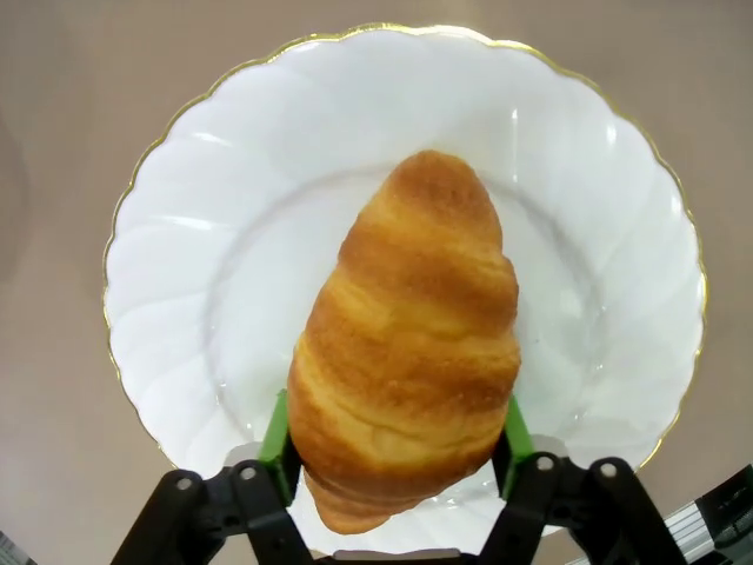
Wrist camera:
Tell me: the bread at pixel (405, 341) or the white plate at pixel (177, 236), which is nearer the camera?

bread

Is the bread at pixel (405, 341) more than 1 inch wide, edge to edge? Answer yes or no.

Yes.

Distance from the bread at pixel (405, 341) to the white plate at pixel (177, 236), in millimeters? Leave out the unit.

82

